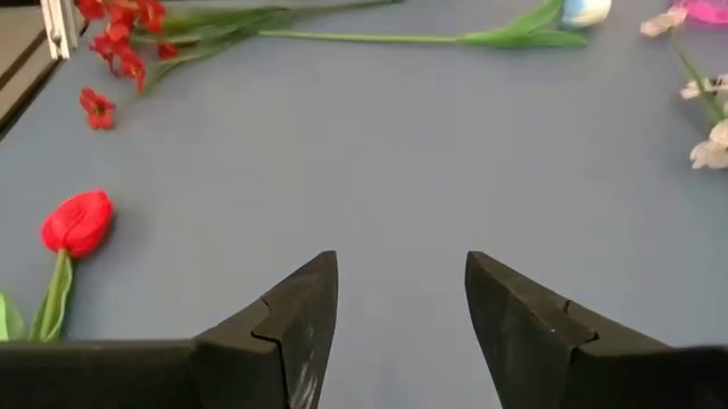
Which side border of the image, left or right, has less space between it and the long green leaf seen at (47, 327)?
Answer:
left
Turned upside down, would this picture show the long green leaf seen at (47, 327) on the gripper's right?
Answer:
yes
